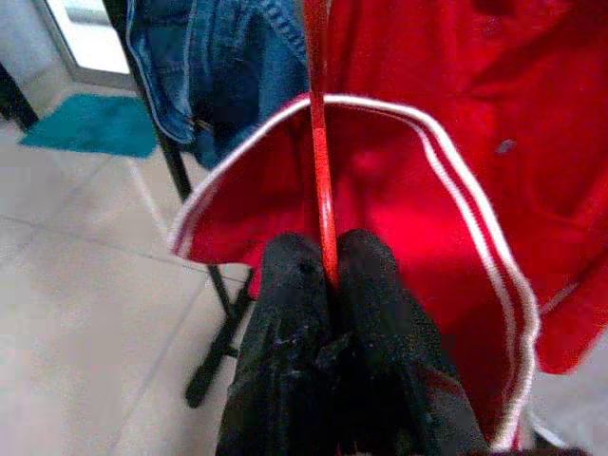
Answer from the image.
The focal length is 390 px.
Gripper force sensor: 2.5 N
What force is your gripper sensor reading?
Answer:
2.5 N
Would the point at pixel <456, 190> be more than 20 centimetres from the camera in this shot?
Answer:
Nope
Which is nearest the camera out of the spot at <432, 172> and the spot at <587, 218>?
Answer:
The spot at <432, 172>
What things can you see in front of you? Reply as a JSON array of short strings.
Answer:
["red garment with white trim", "denim garment", "thin red rod", "floor mat", "black metal stand", "tiled floor", "black gripper fingers"]
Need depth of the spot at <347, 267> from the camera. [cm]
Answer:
7.8 centimetres
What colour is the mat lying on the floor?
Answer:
Teal
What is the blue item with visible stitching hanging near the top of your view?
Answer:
It is a piece of denim clothing.
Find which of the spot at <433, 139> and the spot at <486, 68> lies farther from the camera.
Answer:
The spot at <486, 68>
